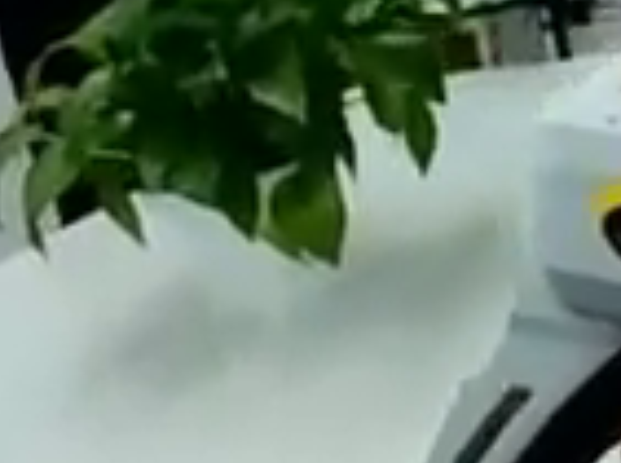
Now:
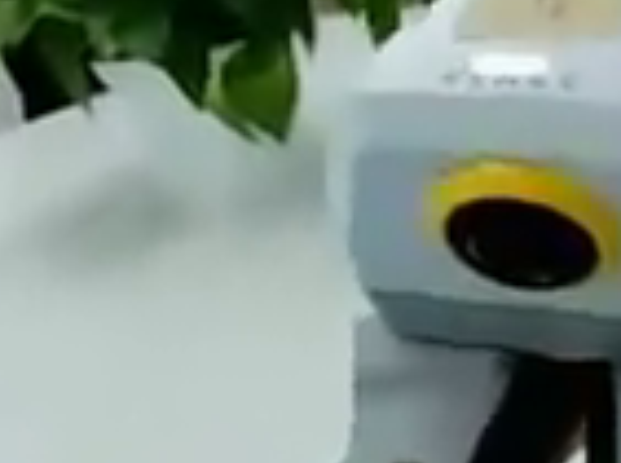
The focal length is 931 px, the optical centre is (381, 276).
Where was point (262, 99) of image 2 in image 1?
[310, 229]
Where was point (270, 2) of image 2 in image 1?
[313, 135]
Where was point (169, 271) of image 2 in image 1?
[237, 400]
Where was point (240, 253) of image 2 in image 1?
[303, 379]
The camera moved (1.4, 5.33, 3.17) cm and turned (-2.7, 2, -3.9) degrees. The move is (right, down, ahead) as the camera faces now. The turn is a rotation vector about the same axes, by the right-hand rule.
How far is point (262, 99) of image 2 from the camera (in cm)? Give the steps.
In image 1: (310, 229)
Lens distortion: small
Without the rotation = (310, 229) rotated by (2.7, -2, 3.9) degrees = (282, 179)
Parallax in y = 179 - 99 = 80 px
Pixels from centre = 179 - 276 = -97 px
Depth = (focal length * move down - pixels from centre * move ahead) / parallax = (931 * 5.33 - (-97) * 3.17) / 80 = (4962.23 - (-307.49)) / 80 = 5269.72 / 80 = 65.9 cm
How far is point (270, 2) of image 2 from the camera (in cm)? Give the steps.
In image 1: (313, 135)
Lens distortion: too large to triangulate
Depth ≈ 63.6 cm
